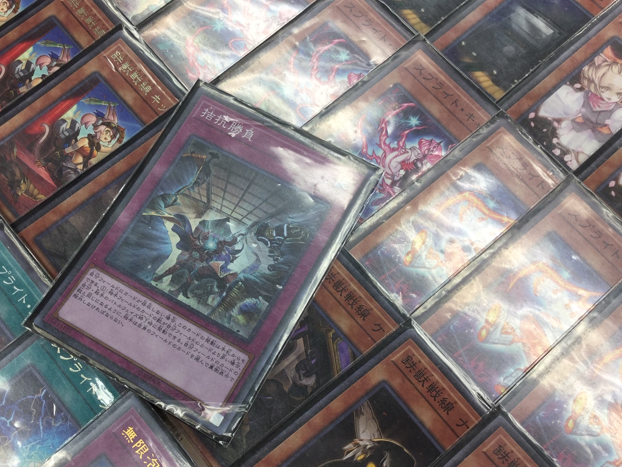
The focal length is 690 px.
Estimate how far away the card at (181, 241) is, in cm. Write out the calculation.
Edge pixels: (278, 121), (125, 385)
True span: about 8.5 cm
Apparent span = sqrt((278 - 125)^2 + (385 - 121)^2) = 305 px
Distance from the camera = focal length * true span / apparent span = 690 * 8.5 / 305 = 19.2 cm
